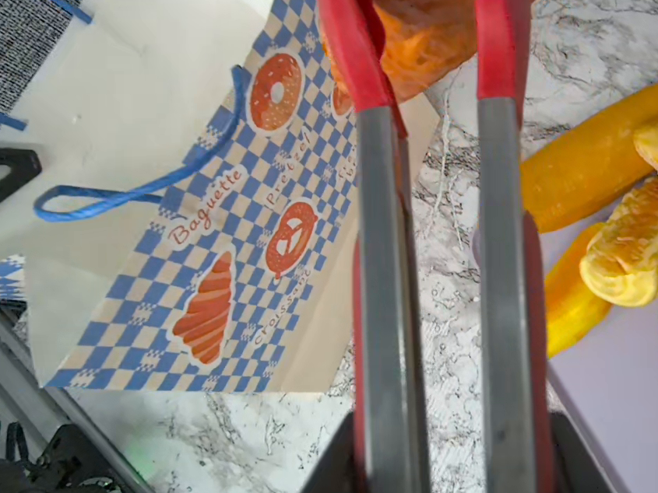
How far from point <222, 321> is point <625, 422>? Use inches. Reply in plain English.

Best guess: 12.3 inches.

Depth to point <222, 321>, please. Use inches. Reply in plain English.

It's roughly 14.9 inches from the lens.

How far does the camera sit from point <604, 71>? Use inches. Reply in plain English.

Looks like 18.3 inches.

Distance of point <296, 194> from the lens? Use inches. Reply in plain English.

Looks like 14.6 inches.

